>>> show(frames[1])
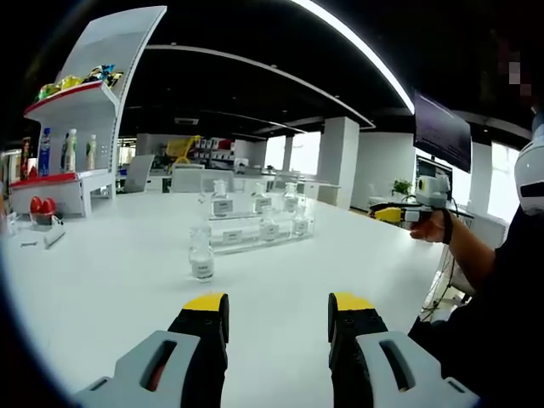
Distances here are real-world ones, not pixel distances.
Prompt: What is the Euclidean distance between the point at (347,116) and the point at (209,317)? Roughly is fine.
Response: approx. 505 cm

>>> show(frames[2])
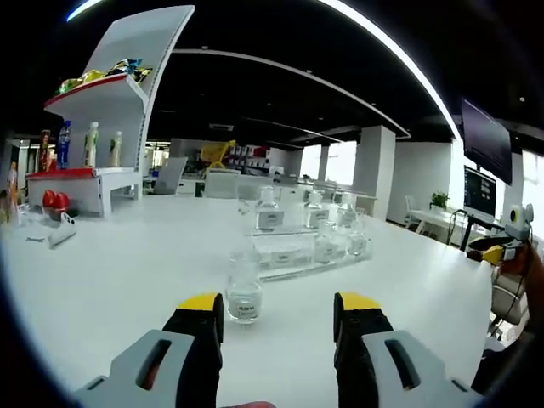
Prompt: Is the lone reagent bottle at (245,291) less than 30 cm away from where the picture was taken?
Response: yes

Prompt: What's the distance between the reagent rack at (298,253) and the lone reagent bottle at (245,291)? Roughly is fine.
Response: approx. 16 cm

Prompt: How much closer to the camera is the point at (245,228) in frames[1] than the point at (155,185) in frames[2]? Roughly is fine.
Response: 107 cm

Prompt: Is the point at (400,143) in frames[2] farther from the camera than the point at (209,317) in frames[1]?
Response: yes

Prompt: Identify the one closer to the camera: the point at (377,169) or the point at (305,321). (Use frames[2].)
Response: the point at (305,321)

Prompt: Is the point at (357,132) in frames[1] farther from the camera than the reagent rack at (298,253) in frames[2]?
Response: yes

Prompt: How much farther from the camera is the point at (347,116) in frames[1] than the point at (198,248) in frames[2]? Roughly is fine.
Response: 370 cm

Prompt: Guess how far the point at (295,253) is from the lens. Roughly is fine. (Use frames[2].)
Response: approx. 32 cm

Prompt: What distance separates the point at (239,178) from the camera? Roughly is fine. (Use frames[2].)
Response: approx. 114 cm

